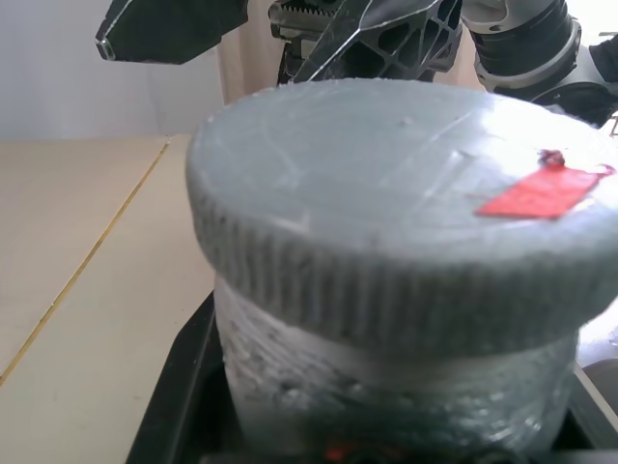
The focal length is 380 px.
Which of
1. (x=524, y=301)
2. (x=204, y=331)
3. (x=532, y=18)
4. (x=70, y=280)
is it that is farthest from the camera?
(x=70, y=280)

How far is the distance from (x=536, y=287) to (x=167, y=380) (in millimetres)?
57

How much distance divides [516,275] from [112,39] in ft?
0.349

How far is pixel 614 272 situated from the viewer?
0.152 feet

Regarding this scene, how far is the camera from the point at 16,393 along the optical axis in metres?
0.237

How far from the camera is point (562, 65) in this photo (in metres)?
0.255

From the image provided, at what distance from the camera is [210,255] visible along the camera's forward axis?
5.6 centimetres

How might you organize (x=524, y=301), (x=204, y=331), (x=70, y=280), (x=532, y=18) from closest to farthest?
(x=524, y=301) → (x=204, y=331) → (x=532, y=18) → (x=70, y=280)

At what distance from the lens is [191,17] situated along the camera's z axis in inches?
4.39

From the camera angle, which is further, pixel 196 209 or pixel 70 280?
pixel 70 280

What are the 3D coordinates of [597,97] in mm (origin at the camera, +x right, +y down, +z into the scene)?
(206, -97, 268)

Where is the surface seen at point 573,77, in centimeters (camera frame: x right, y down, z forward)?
(18.5, -10.9, 26.2)

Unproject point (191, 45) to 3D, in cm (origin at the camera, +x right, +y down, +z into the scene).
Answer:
(-3.5, -5.6, 11.3)

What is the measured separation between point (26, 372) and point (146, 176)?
30.4cm

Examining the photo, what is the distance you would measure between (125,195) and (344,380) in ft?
1.523

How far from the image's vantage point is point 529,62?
0.255m

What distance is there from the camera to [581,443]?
0.059 m

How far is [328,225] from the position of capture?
0.048 meters

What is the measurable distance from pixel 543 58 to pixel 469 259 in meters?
0.277

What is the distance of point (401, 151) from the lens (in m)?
0.062

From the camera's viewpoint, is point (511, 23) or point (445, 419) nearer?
point (445, 419)

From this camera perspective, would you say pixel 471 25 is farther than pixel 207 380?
Yes
